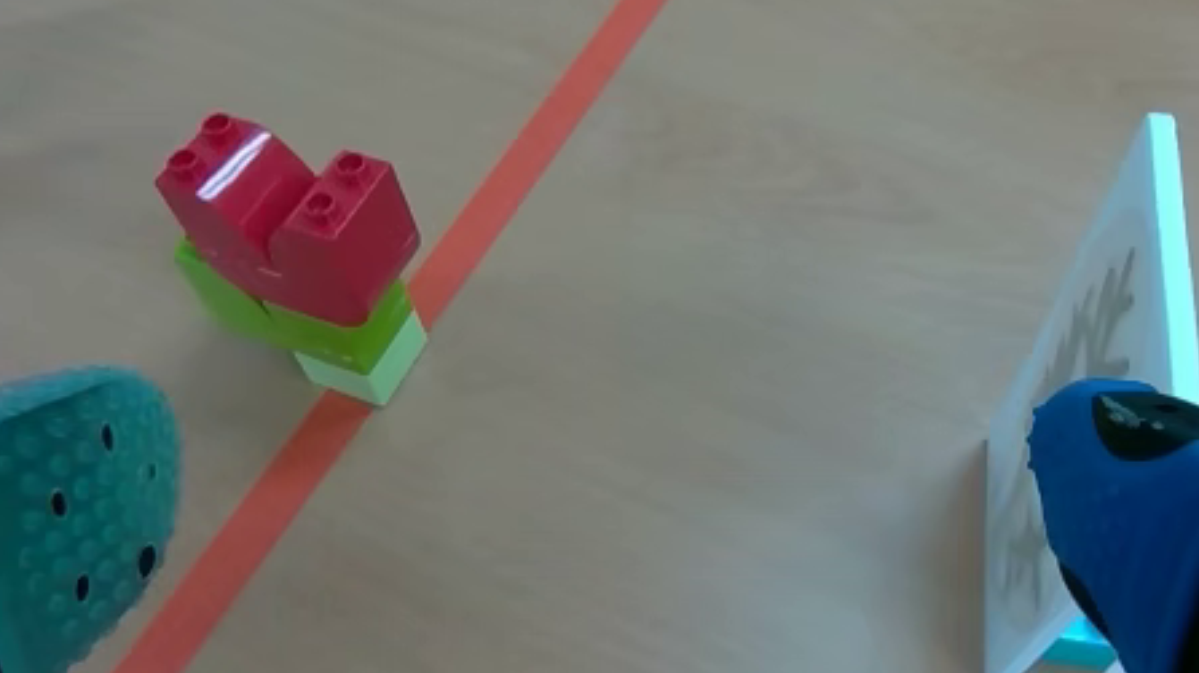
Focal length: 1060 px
Rotate the picture 270 degrees clockwise. Does the red block at (317,248) end up above or below the card at (1122,323)? below
Explaining to a person looking back at the camera: is the red block at (317,248) on their right or left relative to the card at (1122,323)? right
